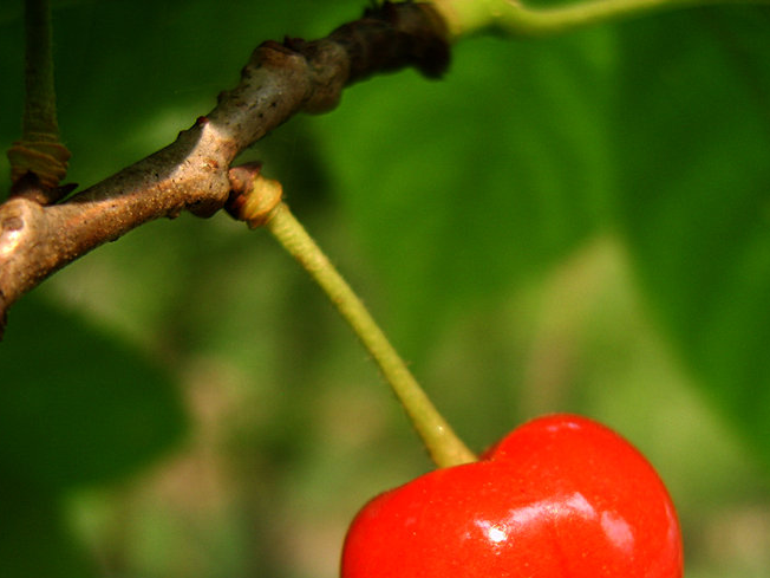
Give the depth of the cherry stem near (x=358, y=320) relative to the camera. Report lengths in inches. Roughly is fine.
3 in

